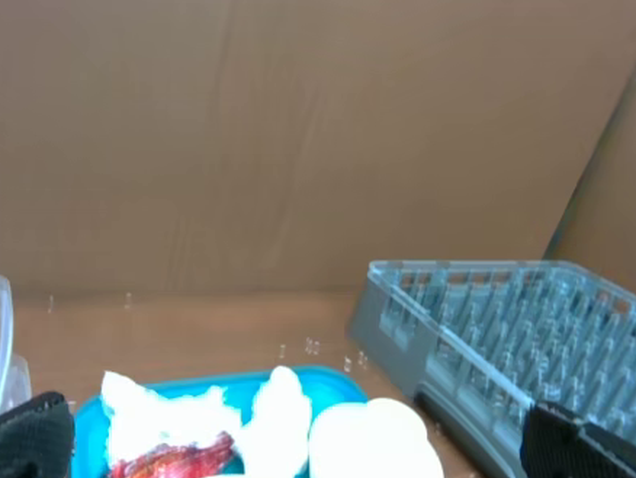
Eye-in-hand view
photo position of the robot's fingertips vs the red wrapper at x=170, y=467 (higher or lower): higher
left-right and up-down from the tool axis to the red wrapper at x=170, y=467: 10.2cm left / 24.9cm down
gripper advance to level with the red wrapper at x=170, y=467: 19.1cm
